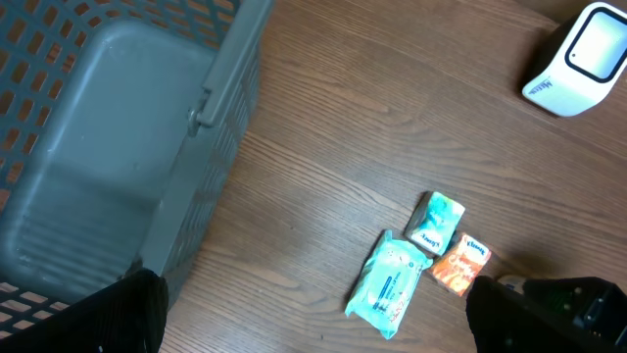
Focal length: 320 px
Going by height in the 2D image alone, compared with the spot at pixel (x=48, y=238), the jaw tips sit lower.
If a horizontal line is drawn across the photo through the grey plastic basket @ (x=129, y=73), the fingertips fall below it.
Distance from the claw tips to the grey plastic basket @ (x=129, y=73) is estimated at 44.7cm.
